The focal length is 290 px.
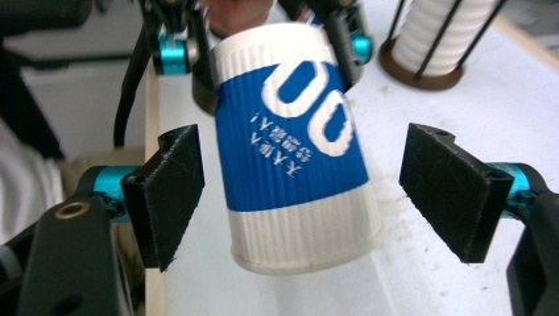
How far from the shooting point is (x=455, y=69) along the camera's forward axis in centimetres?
35.3

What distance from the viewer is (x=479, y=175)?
0.234ft

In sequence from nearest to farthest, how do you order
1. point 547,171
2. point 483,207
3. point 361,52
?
point 483,207
point 361,52
point 547,171

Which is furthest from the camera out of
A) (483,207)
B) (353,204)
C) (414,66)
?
(414,66)

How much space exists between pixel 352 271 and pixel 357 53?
0.15m

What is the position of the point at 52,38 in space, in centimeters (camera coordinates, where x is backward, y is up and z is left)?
(-143.1, 59.9, 114.4)

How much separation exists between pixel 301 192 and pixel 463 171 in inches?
2.08

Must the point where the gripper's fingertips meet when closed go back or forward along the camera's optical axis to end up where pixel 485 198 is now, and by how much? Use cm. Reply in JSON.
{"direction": "back", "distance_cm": 4.3}

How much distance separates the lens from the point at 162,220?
0.08 m

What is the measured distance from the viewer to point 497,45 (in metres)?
0.41

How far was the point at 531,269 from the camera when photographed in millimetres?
61

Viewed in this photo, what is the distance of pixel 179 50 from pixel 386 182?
0.21 meters

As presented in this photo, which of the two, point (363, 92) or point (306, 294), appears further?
point (363, 92)

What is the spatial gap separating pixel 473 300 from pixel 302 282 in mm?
123

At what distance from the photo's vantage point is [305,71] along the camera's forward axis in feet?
0.37

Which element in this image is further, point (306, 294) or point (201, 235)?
point (201, 235)

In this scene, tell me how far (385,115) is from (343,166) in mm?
229

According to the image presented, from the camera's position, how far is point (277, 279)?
208 millimetres

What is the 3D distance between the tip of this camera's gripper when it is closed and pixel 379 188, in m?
0.17

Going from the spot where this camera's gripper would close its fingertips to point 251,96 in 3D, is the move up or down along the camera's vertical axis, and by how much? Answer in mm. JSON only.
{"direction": "up", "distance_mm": 30}

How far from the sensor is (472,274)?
0.705 ft

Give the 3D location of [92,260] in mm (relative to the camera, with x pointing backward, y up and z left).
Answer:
(-52, -19, 34)

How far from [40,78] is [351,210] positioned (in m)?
1.59

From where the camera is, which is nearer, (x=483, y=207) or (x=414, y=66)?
(x=483, y=207)

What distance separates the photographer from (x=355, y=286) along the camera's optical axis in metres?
0.21

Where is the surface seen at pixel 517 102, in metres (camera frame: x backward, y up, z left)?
(-0.338, 0.066, -0.283)

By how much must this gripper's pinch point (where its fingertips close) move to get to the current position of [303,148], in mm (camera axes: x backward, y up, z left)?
(5, 10, 0)
